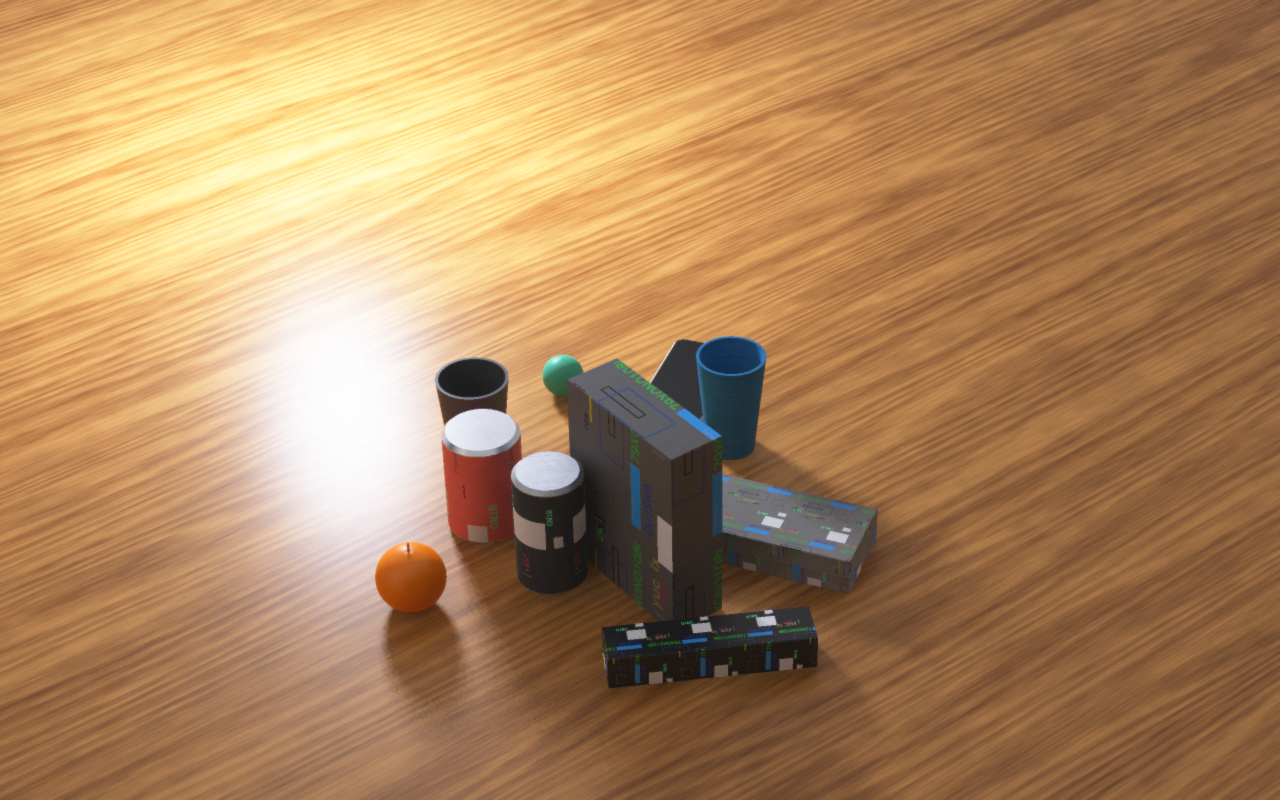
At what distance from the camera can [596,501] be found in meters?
2.151

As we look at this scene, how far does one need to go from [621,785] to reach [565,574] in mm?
253

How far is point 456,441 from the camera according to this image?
7.164 feet

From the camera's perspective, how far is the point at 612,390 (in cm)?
209.6

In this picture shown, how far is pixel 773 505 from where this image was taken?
2214mm

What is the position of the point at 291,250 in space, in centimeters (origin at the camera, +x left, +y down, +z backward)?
(39.6, -17.0, -267.3)

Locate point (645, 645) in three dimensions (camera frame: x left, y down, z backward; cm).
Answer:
(-0.5, 21.5, -206.0)

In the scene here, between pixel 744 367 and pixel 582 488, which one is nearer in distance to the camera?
pixel 582 488

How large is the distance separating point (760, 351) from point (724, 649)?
0.364 metres

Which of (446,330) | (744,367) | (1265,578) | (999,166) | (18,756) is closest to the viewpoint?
(18,756)

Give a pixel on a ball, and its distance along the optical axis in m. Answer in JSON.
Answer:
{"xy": [560, 373], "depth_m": 2.402}

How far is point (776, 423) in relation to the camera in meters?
2.385

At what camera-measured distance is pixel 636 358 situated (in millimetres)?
2484

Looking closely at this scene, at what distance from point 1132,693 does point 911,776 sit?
22.4cm

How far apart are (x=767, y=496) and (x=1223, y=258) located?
71.0cm

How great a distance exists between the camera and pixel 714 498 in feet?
6.793

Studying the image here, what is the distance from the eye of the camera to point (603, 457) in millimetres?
2109

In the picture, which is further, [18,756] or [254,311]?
[254,311]
